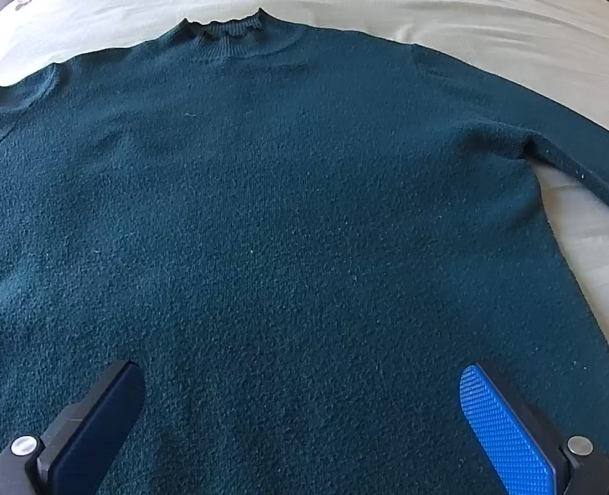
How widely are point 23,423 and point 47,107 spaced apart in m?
0.275

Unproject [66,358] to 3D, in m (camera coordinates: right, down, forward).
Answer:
(-0.121, 0.055, 0.163)

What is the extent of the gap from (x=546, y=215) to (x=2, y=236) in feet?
1.233

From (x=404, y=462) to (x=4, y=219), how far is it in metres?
0.286

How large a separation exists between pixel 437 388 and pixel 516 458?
0.330 feet

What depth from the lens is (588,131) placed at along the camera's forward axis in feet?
0.944

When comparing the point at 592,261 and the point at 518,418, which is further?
the point at 592,261

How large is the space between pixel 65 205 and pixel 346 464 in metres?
0.223

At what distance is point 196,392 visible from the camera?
0.161 meters

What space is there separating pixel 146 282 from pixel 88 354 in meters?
0.049

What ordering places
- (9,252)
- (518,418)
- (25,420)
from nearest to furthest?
(518,418), (25,420), (9,252)

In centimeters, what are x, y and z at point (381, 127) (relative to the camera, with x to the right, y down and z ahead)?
(5.5, -8.6, 26.1)

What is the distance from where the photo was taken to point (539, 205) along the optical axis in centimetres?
23.3

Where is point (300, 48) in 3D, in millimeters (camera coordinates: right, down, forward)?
(-4, -184, 322)

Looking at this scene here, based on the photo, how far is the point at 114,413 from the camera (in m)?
0.082

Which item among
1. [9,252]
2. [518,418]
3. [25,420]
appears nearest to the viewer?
[518,418]

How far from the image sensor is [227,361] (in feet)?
0.558

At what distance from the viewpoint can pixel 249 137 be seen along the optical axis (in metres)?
0.252

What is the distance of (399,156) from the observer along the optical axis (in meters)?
0.247

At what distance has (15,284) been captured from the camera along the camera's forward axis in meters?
0.183

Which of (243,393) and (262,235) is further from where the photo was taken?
(262,235)

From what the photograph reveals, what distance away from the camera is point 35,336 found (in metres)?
0.167

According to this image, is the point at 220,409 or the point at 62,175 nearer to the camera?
the point at 220,409
